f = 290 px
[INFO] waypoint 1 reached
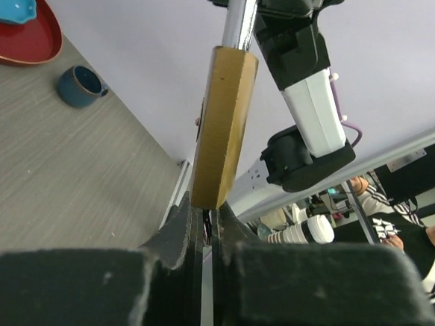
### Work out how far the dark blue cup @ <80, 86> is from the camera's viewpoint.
603 millimeters

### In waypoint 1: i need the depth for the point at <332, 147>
426 millimeters

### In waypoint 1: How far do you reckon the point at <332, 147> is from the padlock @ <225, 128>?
378 millimeters

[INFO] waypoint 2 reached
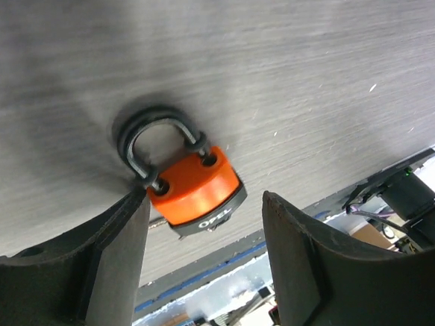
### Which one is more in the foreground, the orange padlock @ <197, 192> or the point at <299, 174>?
the orange padlock @ <197, 192>

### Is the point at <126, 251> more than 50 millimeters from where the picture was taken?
yes

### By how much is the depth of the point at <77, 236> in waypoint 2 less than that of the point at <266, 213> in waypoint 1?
933 millimeters

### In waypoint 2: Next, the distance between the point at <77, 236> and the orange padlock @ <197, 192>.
60 millimeters

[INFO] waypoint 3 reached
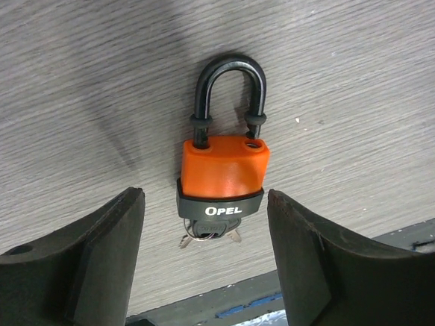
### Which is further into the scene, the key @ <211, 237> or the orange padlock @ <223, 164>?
the key

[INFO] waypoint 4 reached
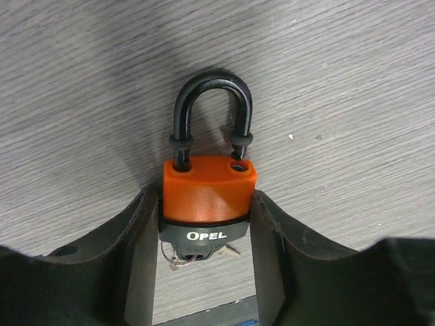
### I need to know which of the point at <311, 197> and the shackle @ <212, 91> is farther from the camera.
the point at <311, 197>

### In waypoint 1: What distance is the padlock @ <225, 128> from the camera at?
87 millimeters

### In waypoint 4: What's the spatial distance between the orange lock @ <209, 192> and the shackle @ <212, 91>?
43 millimeters

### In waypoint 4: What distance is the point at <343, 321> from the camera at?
53 millimeters

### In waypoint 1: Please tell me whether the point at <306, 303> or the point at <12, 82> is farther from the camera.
the point at <12, 82>

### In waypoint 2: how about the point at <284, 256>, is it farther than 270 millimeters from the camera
no

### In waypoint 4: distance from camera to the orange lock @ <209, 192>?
128 millimeters

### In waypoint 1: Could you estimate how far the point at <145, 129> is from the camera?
847 millimeters

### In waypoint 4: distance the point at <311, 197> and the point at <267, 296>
88 millimeters

